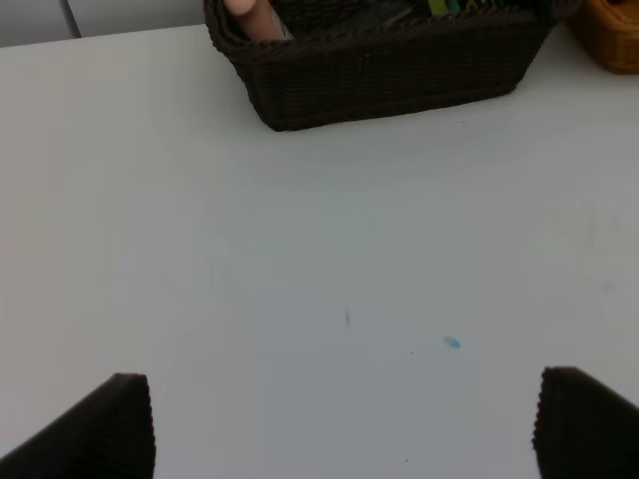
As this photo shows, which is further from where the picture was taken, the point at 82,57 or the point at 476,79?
the point at 82,57

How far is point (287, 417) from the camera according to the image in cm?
38.8

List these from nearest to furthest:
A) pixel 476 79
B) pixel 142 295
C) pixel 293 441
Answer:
pixel 293 441 < pixel 142 295 < pixel 476 79

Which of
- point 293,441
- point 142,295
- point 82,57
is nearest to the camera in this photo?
point 293,441

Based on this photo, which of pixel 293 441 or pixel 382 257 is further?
pixel 382 257

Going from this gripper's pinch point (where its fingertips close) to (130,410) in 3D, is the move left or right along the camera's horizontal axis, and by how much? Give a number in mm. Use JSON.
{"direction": "left", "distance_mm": 38}

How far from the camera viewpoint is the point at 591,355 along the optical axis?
1.339ft

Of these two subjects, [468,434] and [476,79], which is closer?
[468,434]

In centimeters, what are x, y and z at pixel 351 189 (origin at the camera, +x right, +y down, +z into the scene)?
(2.3, -4.6, 50.0)

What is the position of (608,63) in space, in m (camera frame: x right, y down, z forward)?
(0.262, -0.167, 0.564)

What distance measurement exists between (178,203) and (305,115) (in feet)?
0.44

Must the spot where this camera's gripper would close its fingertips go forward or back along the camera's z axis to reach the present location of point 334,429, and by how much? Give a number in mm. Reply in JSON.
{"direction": "forward", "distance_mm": 259}

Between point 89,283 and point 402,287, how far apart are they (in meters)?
0.23

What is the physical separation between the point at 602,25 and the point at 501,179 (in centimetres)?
17.5

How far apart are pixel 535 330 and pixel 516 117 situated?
0.21 metres

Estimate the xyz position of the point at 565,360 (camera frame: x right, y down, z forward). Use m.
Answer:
(0.161, 0.077, 0.407)

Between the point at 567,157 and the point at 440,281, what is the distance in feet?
0.56

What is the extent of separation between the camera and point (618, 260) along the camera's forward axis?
1.481 ft

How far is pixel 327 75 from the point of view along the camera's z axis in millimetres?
490

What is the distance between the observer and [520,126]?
0.54m

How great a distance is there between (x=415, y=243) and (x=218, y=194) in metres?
0.17

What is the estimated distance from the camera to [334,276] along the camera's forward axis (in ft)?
1.47

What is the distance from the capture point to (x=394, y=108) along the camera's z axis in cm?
54.1

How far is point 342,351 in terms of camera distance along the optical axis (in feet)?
1.36

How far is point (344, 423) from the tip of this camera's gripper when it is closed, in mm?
274

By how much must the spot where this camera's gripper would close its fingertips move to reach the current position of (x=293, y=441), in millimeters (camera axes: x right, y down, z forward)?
(-23, 93, 256)

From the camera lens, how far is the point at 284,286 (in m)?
0.45
